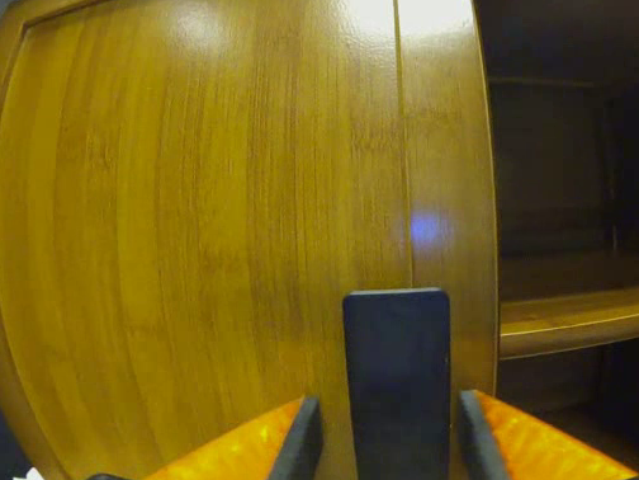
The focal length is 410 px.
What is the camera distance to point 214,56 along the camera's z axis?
0.144 meters

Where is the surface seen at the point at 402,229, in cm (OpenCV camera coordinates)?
(2.9, -0.4, 14.0)

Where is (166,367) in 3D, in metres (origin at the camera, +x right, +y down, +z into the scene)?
(-0.065, 0.060, 0.154)

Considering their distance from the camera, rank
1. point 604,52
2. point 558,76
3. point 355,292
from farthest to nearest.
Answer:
1. point 558,76
2. point 604,52
3. point 355,292

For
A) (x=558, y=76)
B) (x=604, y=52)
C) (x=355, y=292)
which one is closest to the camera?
(x=355, y=292)

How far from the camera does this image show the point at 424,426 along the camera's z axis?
0.411ft

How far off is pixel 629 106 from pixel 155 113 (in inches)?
20.96

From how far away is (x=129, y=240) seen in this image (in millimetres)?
152

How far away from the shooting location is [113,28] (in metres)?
0.147

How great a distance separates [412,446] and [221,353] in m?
0.082

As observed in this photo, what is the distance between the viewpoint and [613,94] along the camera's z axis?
1.316ft

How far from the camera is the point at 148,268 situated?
153mm

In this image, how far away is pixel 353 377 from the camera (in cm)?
12.9

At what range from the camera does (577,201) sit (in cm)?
47.3

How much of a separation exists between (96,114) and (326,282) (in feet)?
0.416

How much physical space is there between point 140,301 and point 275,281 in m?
0.059

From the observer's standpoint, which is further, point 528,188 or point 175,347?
point 528,188

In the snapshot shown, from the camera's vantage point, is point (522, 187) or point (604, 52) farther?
point (522, 187)

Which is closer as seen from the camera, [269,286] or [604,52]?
[269,286]

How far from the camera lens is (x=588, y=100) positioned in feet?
1.435

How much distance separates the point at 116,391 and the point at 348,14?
0.209 metres

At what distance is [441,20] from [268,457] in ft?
0.608

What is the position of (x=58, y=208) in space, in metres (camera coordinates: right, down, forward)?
(-0.119, -0.014, 0.156)
